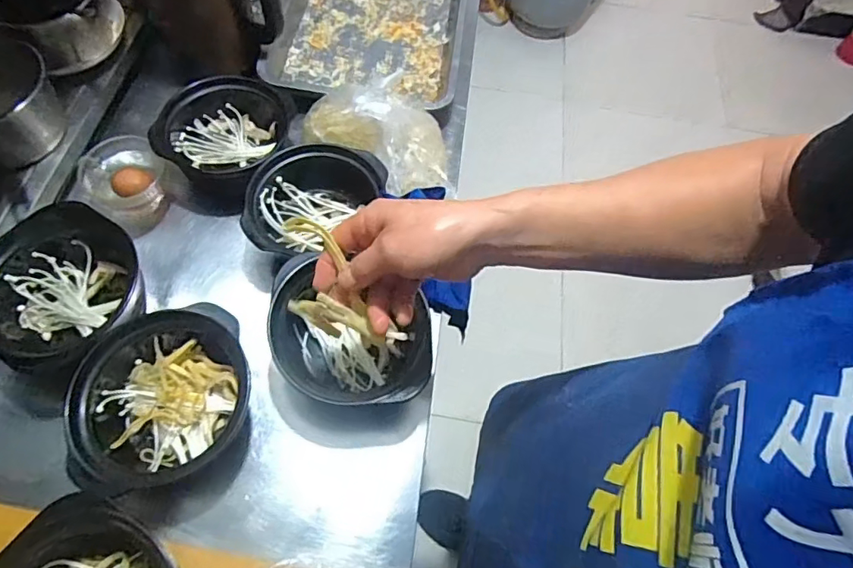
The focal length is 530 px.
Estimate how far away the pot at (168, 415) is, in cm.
54.5
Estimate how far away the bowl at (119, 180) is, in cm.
68.9
